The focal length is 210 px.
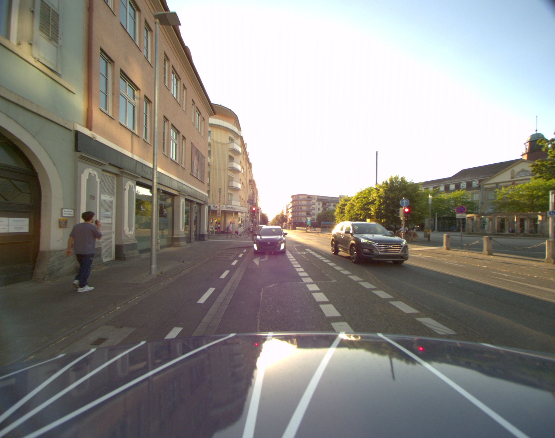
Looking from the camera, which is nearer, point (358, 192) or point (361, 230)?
point (361, 230)

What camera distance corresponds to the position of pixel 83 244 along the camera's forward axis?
4.14 metres

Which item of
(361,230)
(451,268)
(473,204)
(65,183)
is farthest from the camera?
(473,204)

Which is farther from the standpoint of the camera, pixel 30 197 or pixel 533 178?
pixel 533 178

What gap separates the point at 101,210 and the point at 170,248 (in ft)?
17.2

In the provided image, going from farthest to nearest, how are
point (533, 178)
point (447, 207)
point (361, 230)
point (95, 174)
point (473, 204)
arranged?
point (447, 207)
point (473, 204)
point (533, 178)
point (361, 230)
point (95, 174)

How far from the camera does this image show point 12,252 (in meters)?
4.38

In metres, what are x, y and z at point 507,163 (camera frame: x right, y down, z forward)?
(83.60, -19.93, 80.67)

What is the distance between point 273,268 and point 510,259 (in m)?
12.7

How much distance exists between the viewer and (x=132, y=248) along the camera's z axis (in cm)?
783

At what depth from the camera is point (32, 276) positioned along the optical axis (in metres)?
4.63

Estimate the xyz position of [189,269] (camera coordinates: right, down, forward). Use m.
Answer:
(-3.04, 1.73, 7.14)

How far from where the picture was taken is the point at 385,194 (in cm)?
2388

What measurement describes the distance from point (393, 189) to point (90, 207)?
85.6 feet

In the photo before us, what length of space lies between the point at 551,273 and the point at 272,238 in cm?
1123

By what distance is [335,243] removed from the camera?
10.5 meters

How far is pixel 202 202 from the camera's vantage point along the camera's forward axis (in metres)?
16.7

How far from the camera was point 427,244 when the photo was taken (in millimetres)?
20044

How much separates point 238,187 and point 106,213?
28583 millimetres

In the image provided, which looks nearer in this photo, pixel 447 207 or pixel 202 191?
pixel 202 191

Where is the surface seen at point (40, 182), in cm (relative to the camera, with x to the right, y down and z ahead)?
(-549, -85, 476)

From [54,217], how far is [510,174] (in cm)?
10935

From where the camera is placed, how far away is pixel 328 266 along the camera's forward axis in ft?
27.3
